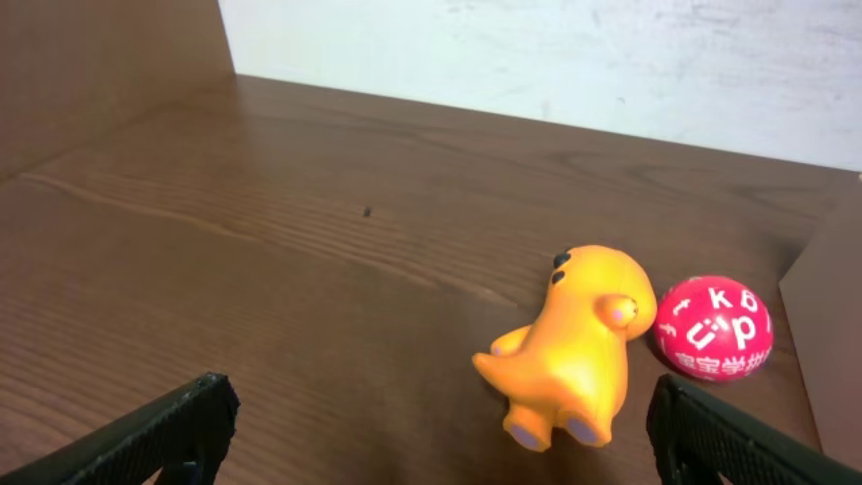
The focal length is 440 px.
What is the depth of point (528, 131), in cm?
56.2
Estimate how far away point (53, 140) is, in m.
0.47
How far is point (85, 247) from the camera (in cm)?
35.7
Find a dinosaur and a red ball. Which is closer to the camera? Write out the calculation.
Dinosaur: at (573, 342), depth: about 21.9 cm
Red ball: at (713, 328), depth: about 24.5 cm
Depths: 21.9 < 24.5
Answer: dinosaur
